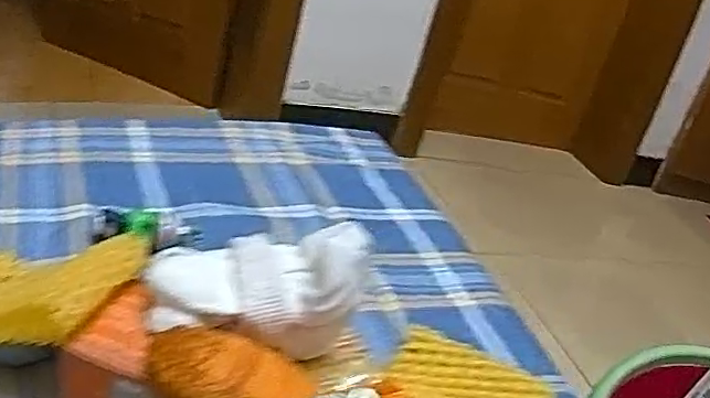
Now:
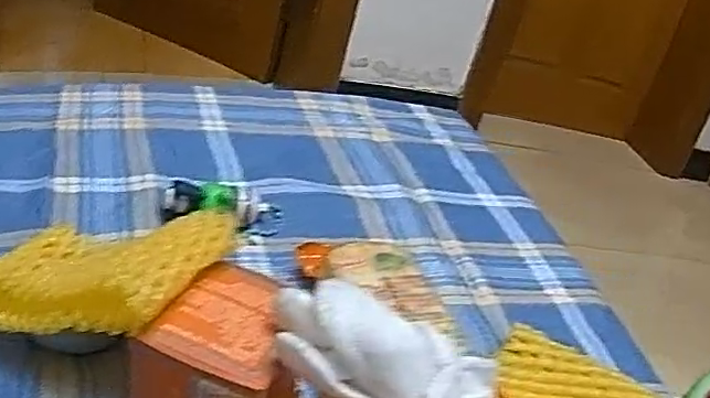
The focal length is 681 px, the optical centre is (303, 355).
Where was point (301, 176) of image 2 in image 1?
[222, 200]
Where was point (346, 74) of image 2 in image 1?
[288, 97]
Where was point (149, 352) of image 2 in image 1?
[74, 360]
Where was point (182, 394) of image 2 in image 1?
[105, 395]
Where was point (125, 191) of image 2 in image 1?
[60, 220]
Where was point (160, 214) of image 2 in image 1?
[90, 239]
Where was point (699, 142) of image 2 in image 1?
[642, 149]
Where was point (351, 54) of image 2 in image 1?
[293, 77]
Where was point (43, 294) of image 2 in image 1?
out of view
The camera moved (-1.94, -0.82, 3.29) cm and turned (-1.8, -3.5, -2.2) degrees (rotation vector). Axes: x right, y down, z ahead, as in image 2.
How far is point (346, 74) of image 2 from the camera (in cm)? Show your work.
Same point in image 1: (288, 97)
Lens distortion: too large to triangulate
Estimated depth ≈ 162.1 cm
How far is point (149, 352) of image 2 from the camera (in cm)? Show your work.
Same point in image 1: (74, 360)
Lens distortion: too large to triangulate
Estimated depth ≈ 19.7 cm
